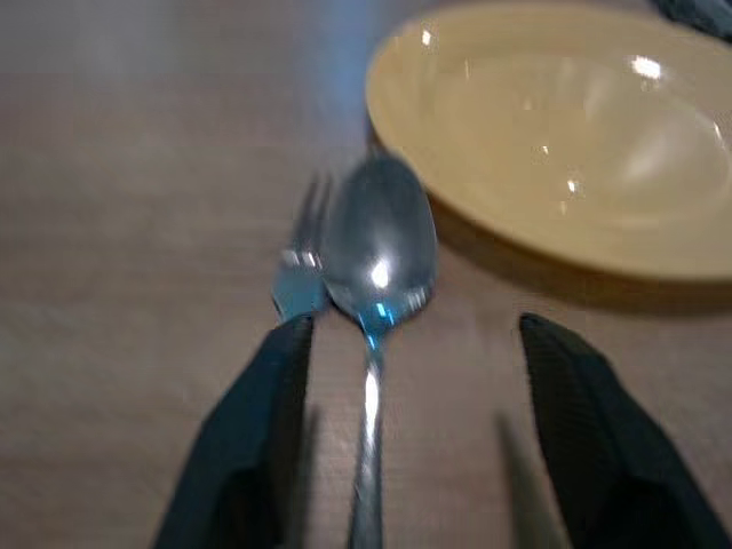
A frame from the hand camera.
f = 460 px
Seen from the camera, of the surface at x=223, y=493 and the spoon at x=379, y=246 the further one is the spoon at x=379, y=246.
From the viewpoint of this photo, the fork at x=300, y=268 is 14.2 centimeters away.
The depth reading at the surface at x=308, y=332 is 11.2 centimeters.
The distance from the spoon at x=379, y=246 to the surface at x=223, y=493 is 8.3 centimeters.
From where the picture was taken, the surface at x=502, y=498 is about 10.2 centimeters away.
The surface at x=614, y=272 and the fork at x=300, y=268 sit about 9.1 centimeters from each other.
